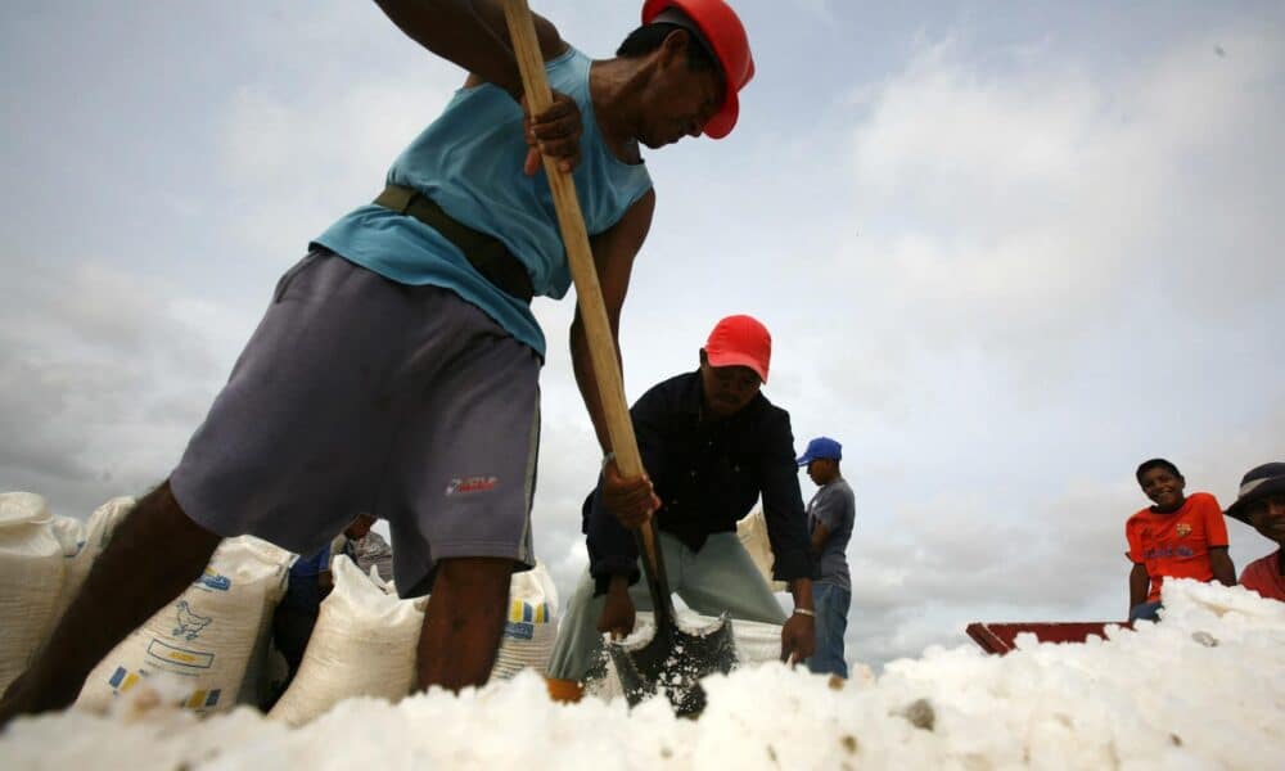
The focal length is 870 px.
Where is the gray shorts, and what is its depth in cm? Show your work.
Location: (372, 424)
Endpoints: (207, 416), (539, 432)
Size in pixels = sqrt((539 - 207)^2 + (432 - 416)^2) = 332 px
Physical size: about 52.8 cm
Depth = focal length * physical size / size in pixels = 870 * 52.8 / 332 = 138.4 cm
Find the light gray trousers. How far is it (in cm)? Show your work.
Location: (688, 578)
Endpoints: (554, 645), (757, 568)
Size in pixels = sqrt((757 - 554)^2 + (645 - 568)^2) = 217 px
Physical size: about 65.8 cm
Depth = focal length * physical size / size in pixels = 870 * 65.8 / 217 = 263.8 cm
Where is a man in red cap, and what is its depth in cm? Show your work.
Location: (698, 506)
Endpoints: (572, 699), (770, 337)
Size in pixels = sqrt((770 - 572)^2 + (699 - 337)^2) = 413 px
Physical size: about 126.1 cm
Depth = focal length * physical size / size in pixels = 870 * 126.1 / 413 = 265.6 cm
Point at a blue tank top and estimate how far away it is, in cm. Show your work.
Location: (490, 201)
Endpoints: (361, 265), (603, 141)
Size in pixels = sqrt((603 - 361)^2 + (265 - 141)^2) = 272 px
Physical size: about 48.0 cm
Depth = focal length * physical size / size in pixels = 870 * 48.0 / 272 = 153.5 cm
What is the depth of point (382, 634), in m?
2.603
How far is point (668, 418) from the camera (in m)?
2.647
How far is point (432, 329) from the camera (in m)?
1.423
